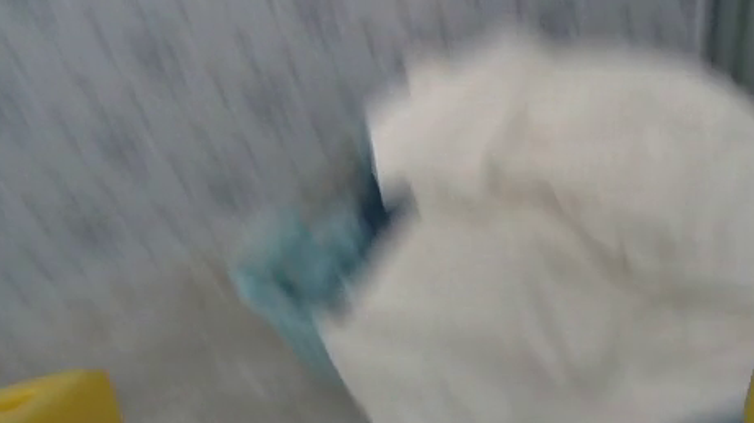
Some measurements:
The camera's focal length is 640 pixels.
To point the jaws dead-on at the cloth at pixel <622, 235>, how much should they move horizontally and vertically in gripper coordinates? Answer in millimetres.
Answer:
right: 96 millimetres and down: 98 millimetres
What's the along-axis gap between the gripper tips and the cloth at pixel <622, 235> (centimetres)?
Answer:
19.7 centimetres
